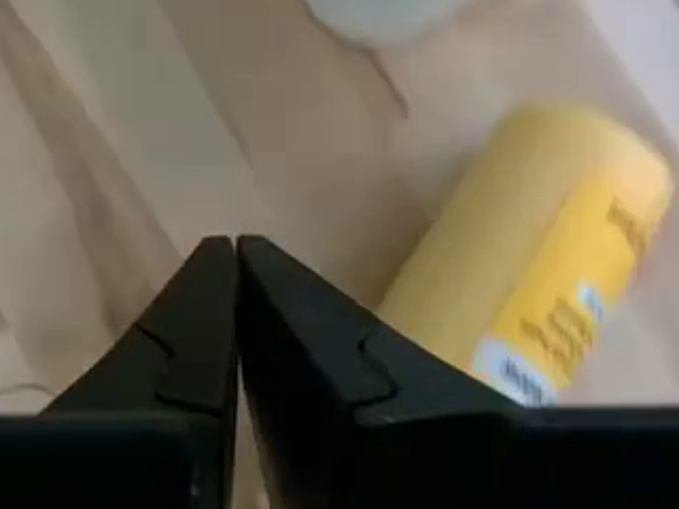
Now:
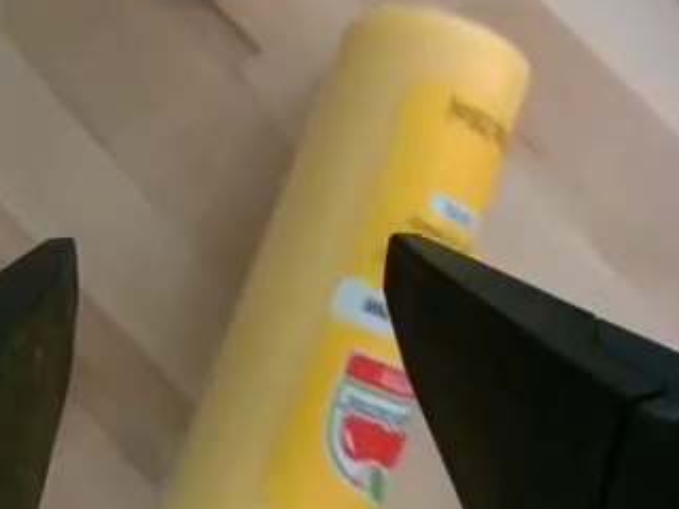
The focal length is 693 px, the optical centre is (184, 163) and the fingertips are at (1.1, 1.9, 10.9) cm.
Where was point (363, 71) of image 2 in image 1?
[529, 153]
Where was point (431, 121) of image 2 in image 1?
[592, 214]
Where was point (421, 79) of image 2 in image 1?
[591, 174]
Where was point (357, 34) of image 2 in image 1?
[528, 118]
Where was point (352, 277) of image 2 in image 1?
[495, 341]
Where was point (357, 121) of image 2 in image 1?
[516, 199]
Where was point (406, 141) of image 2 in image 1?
[562, 227]
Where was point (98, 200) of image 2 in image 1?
[230, 210]
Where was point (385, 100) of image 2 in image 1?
[548, 186]
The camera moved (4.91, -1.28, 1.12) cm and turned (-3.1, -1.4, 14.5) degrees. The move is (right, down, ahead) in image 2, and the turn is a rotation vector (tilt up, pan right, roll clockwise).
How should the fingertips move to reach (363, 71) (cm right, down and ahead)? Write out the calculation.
Same point in image 1: (529, 153)
Lens distortion: small
Corrected for the turn = (529, 153) rotated by (3.1, 1.4, -14.5) degrees = (534, 26)
Parallax in x = 534 - 363 = 171 px
Pixels from centre = 534 - 184 = 350 px
Depth = (focal length * move right - pixels from centre * move ahead) / parallax = (693 * 4.91 - 350 * 1.12) / 171 = (3402.63 - 392) / 171 = 3010.63 / 171 = 17.6 cm
Right of the camera = (x - centre x) * depth / focal length = (363 - 184) * 17.6 / 693 = 4.5 cm
Down from the camera = (y - centre y) * depth / focal length = (71 - 163) * 17.6 / 693 = -2.3 cm
Offset = (right, down, depth) - fingertips = (4.5, -2.3, 17.6) - (1.1, 1.9, 10.9) = (3.4, -4.2, 6.7) cm
Is that point where the fingertips would close? no
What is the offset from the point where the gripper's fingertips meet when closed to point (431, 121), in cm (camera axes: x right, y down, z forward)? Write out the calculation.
Same point in image 1: (592, 214)
Lens distortion: small
Corrected for the turn = (592, 214) rotated by (3.1, 1.4, -14.5) degrees = (611, 70)
Parallax in x = 611 - 431 = 180 px
Pixels from centre = 611 - 184 = 427 px
Depth = (focal length * move right - pixels from centre * move ahead) / parallax = (693 * 4.91 - 427 * 1.12) / 180 = (3402.63 - 478.24) / 180 = 2924.39 / 180 = 16.2 cm
Right of the camera = (x - centre x) * depth / focal length = (431 - 184) * 16.2 / 693 = 5.8 cm
Down from the camera = (y - centre y) * depth / focal length = (121 - 163) * 16.2 / 693 = -1.0 cm
Offset = (right, down, depth) - fingertips = (5.8, -1.0, 16.2) - (1.1, 1.9, 10.9) = (4.7, -2.9, 5.3) cm
Is that point where the fingertips would close? no
